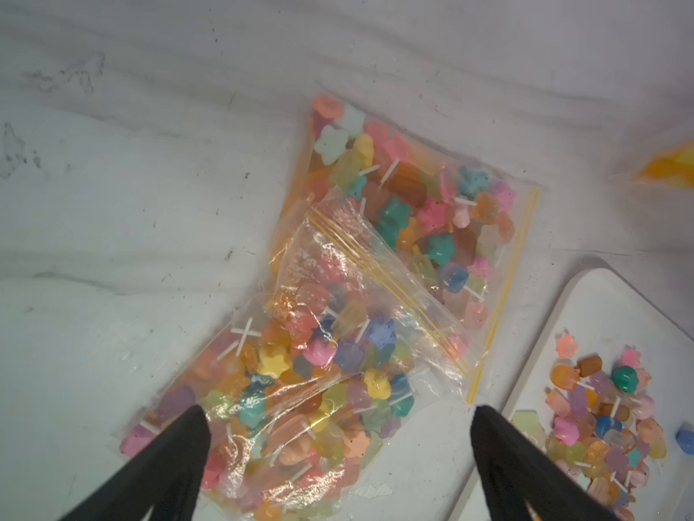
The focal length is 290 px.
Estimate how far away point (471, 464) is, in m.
0.264
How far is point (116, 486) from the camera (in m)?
0.062
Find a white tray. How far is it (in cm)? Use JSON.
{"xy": [601, 310], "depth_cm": 27.9}
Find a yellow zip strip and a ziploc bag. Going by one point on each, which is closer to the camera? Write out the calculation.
Yellow zip strip: at (535, 192), depth: about 25.1 cm
Ziploc bag: at (335, 353), depth: about 20.8 cm
Depths: 20.8 < 25.1
Answer: ziploc bag
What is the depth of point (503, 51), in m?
0.232
